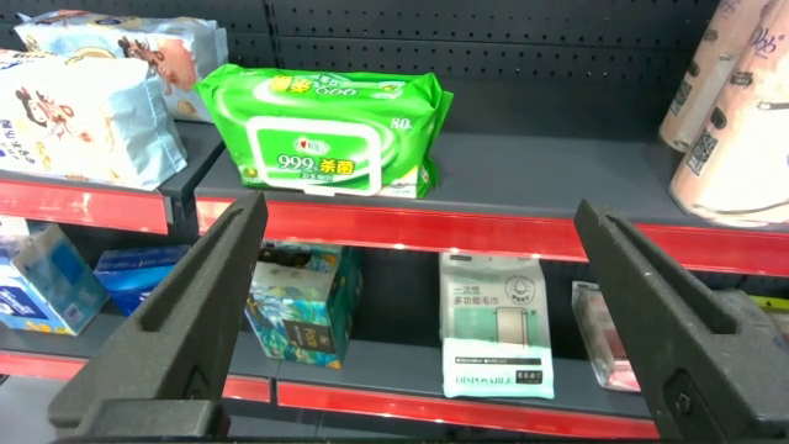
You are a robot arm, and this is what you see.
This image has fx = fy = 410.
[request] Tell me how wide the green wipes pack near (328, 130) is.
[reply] About 0.104 m.
